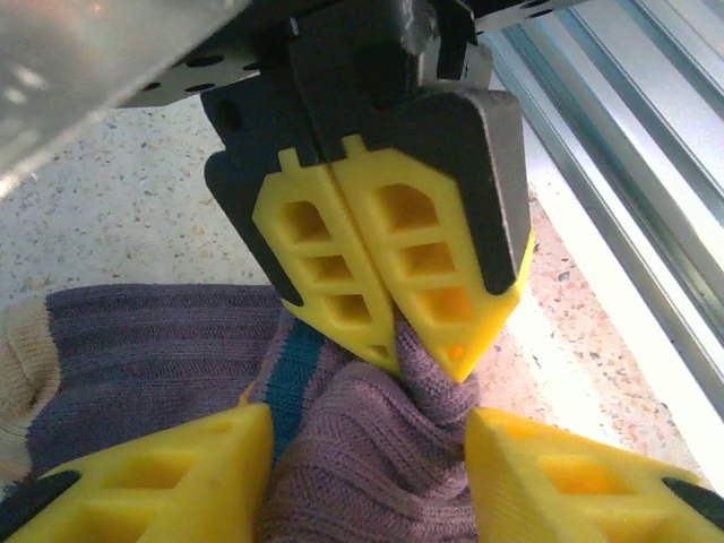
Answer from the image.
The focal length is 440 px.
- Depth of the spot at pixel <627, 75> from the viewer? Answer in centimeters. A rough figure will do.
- Approximately 19 centimeters
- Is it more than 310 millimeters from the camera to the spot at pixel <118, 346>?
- No
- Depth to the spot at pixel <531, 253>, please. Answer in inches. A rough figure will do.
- Approximately 4 inches
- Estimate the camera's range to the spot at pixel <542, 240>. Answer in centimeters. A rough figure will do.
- Approximately 16 centimeters
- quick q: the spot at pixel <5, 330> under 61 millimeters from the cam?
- No
